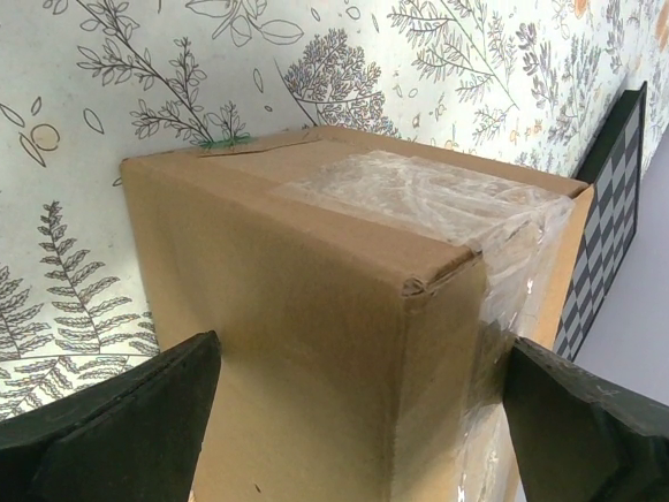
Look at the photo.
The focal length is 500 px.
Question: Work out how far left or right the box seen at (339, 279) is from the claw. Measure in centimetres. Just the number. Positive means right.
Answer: -0.4

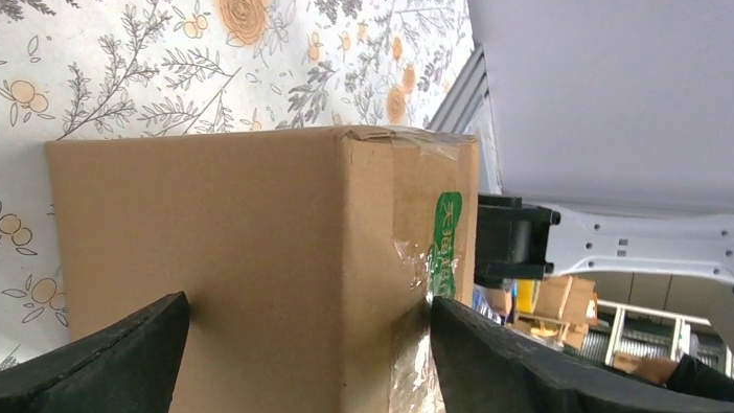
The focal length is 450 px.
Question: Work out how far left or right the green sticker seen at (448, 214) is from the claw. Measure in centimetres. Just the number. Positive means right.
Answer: +4.4

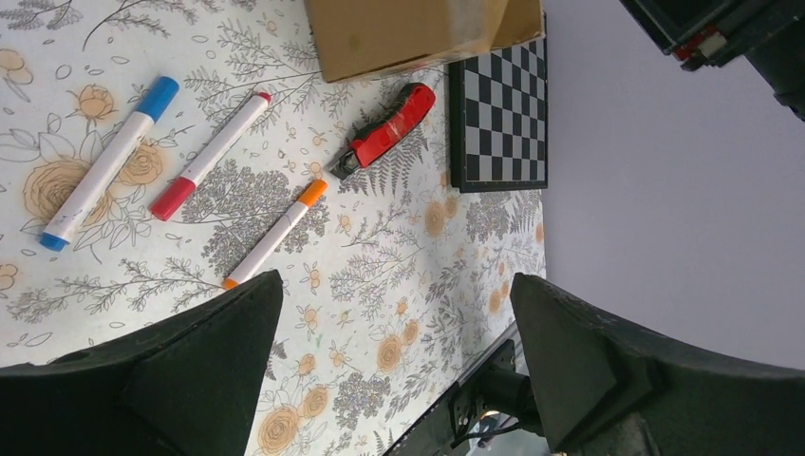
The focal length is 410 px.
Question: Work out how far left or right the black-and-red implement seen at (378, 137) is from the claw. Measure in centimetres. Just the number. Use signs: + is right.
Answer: -2.4

